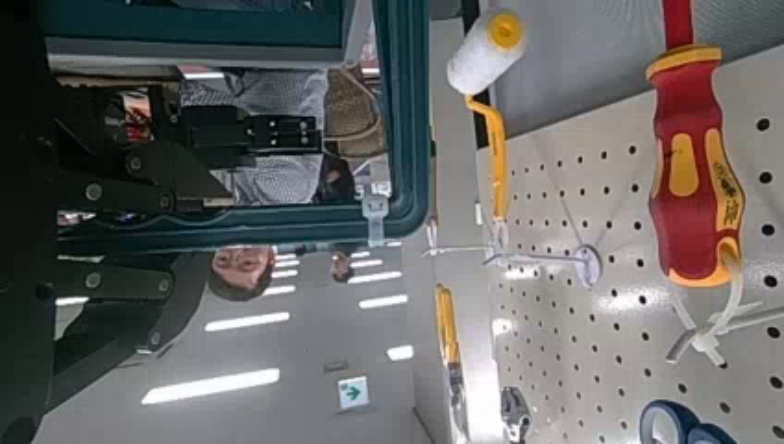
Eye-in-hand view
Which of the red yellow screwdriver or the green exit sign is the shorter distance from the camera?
The red yellow screwdriver is closer.
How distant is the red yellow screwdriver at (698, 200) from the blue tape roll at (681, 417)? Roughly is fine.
Looks like 107 millimetres.
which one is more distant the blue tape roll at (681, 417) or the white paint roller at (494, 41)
The white paint roller is more distant.
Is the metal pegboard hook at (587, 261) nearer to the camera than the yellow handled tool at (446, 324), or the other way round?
The metal pegboard hook is the nearer one.
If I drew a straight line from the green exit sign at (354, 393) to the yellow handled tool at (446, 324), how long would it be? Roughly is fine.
I'd say 2763 millimetres.
